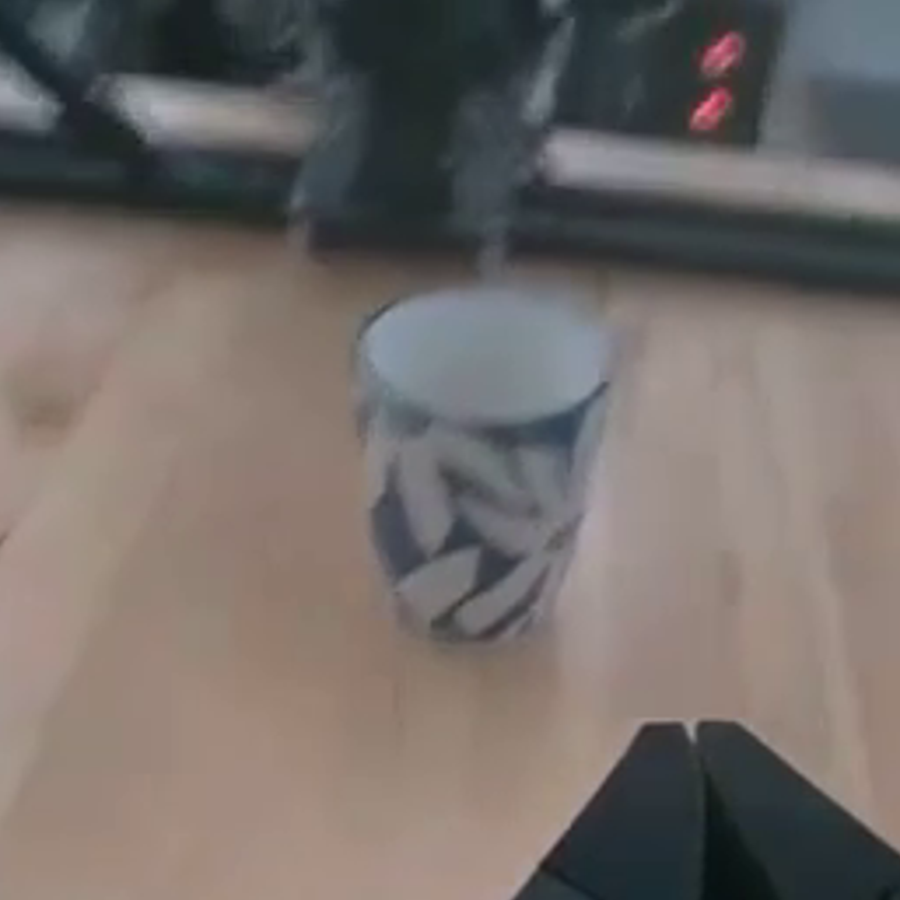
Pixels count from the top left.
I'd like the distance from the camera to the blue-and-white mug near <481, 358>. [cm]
40.1 cm
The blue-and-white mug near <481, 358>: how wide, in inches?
2.9 in
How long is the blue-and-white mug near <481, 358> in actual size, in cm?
12.5 cm
